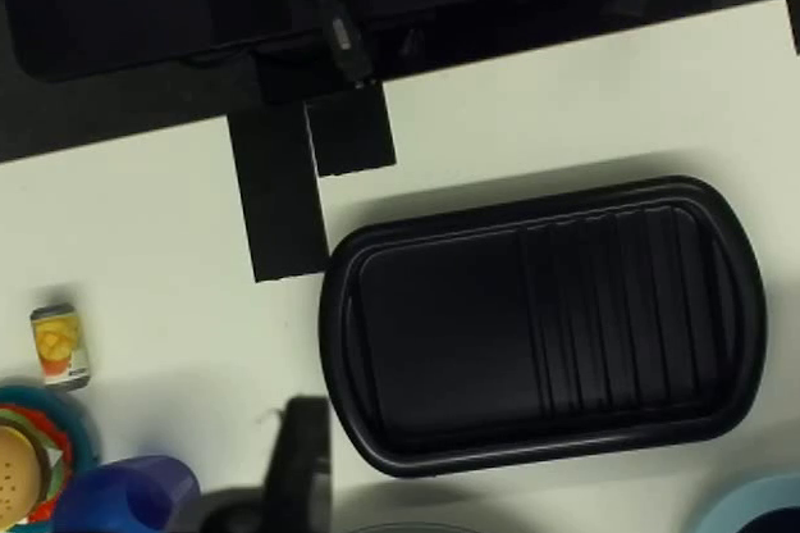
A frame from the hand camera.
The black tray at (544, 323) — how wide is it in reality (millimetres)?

roughly 154 mm

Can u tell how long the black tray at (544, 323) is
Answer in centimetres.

roughly 26.1 cm

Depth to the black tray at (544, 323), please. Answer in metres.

roughly 0.572 m

